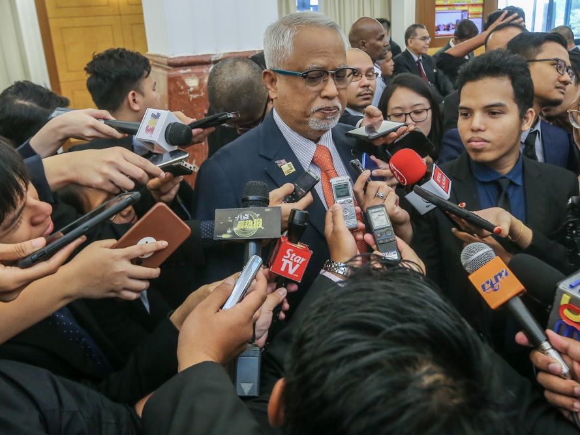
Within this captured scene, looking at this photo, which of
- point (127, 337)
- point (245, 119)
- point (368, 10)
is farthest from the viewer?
point (368, 10)

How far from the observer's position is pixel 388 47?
3833 millimetres

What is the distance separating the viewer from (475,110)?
1.50 m

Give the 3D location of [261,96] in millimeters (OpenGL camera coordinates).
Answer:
(-133, 579, -2178)

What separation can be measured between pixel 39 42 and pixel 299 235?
568 centimetres

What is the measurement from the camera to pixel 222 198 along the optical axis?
142 centimetres

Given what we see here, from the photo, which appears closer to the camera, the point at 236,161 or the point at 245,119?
the point at 236,161

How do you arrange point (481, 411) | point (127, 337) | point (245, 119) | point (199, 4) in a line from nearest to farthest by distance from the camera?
1. point (481, 411)
2. point (127, 337)
3. point (245, 119)
4. point (199, 4)

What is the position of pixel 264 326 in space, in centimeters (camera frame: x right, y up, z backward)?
(-6, -24, -101)

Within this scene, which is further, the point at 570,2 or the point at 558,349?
the point at 570,2

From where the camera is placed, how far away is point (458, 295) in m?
1.41

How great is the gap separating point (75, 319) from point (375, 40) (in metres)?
3.26

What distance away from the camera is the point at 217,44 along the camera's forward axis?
2.95 metres

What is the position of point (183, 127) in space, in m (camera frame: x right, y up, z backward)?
(-0.31, 0.26, -1.33)

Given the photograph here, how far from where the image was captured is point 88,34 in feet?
18.2

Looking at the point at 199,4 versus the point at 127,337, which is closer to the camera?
the point at 127,337

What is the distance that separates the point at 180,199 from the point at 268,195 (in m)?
1.00

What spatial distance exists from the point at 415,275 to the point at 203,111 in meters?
2.46

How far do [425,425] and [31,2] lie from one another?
6343 millimetres

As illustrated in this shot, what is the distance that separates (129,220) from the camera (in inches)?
59.5

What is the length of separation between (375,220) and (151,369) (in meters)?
0.63

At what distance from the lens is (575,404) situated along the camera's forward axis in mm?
783

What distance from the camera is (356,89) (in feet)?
8.71
